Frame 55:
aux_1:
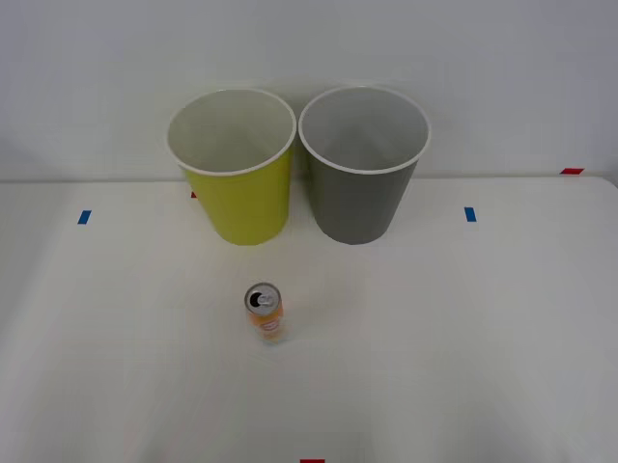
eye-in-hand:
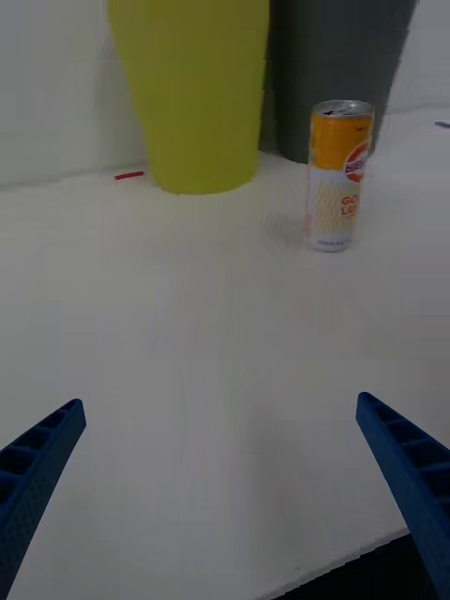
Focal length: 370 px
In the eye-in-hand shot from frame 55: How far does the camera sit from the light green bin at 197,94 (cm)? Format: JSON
{"estimate_cm": 42.0}
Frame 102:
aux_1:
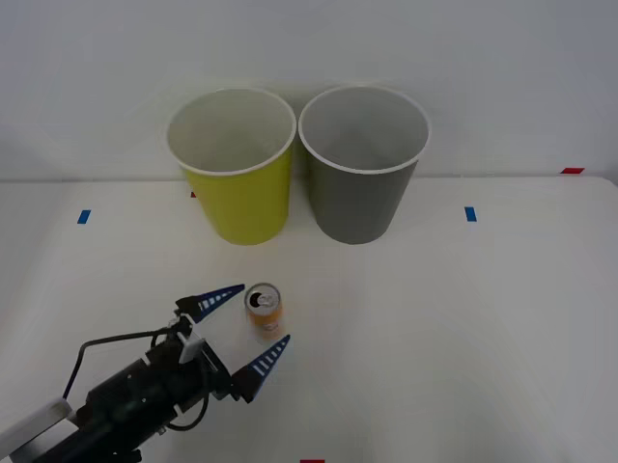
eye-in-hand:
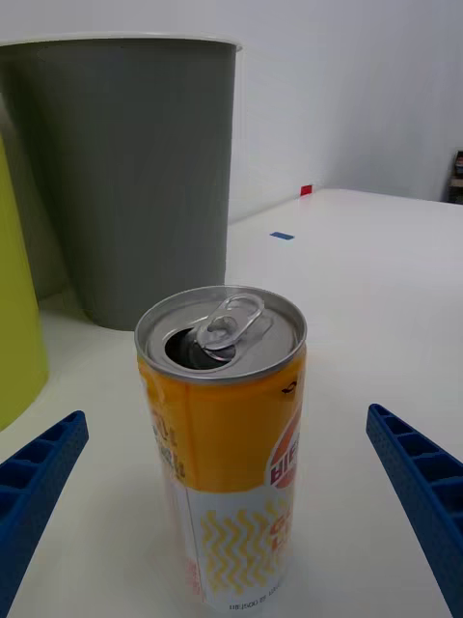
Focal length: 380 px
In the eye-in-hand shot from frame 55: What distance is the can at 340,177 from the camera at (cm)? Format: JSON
{"estimate_cm": 32.6}
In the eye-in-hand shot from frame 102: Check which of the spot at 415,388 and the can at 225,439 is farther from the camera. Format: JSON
{"estimate": "spot at 415,388"}
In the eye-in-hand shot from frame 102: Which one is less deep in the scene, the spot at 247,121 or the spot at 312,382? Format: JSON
{"estimate": "spot at 312,382"}
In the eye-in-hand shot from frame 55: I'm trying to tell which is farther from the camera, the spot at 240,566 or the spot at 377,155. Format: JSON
{"estimate": "spot at 377,155"}
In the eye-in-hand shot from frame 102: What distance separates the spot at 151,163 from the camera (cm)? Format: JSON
{"estimate_cm": 28.2}
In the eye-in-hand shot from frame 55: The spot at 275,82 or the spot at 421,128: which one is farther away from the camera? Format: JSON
{"estimate": "spot at 421,128"}
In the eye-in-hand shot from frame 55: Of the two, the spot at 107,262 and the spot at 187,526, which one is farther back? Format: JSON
{"estimate": "spot at 107,262"}
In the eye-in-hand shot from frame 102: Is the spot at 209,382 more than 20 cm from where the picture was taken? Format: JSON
{"estimate": false}
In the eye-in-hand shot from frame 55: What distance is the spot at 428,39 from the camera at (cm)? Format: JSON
{"estimate_cm": 66.3}
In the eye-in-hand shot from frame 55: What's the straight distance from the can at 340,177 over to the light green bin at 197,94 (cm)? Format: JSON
{"estimate_cm": 20.8}
